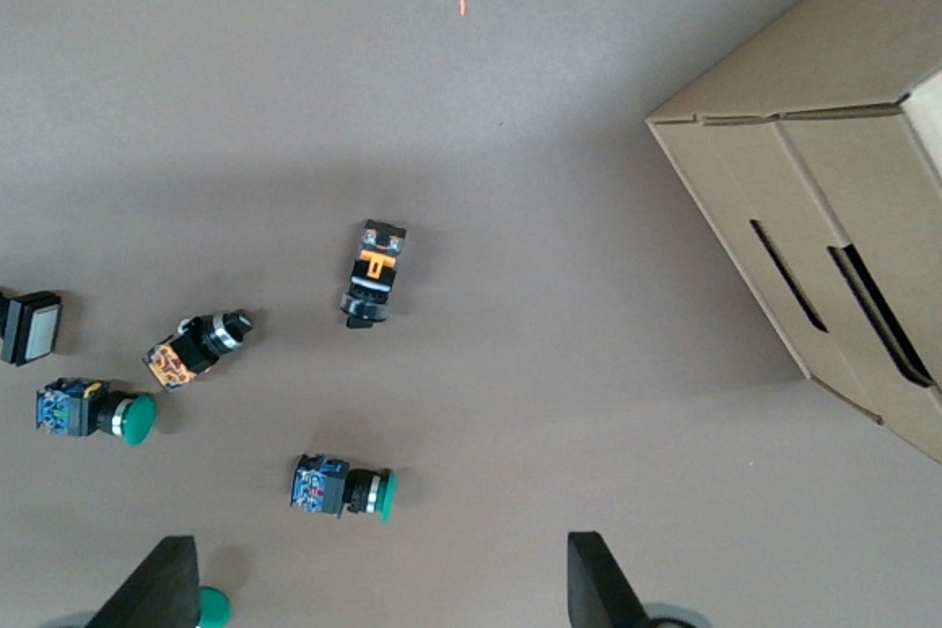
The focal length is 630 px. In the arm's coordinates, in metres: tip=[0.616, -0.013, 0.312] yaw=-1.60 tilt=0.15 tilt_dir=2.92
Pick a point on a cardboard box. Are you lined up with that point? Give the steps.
Cardboard box: at (802, 142)
Going straight down, the gripper lands at: (418, 284)
Offset right in the image: about 0.170 m
Offset up in the image: about 0.099 m
Image right, in the arm's axes = (cos(yaw), sin(yaw)) = (cos(-1.60), sin(-1.60)) = (-0.029, -1.000)
Image up, in the arm's axes = (-sin(yaw), cos(yaw)) = (1.000, -0.029)
Move = offset right * image right + offset up * image up = 0.170 * (-0.029, -1.000) + 0.099 * (1.000, -0.029) = (0.094, -0.173) m
New position = tip + move = (0.616, -0.013) + (0.094, -0.173) = (0.710, -0.186) m
Length of the move = sqrt(0.094^2 + (-0.173)^2) = 0.197 m
Lined up (within 0.02 m)? 0.197 >= 0.02, so no
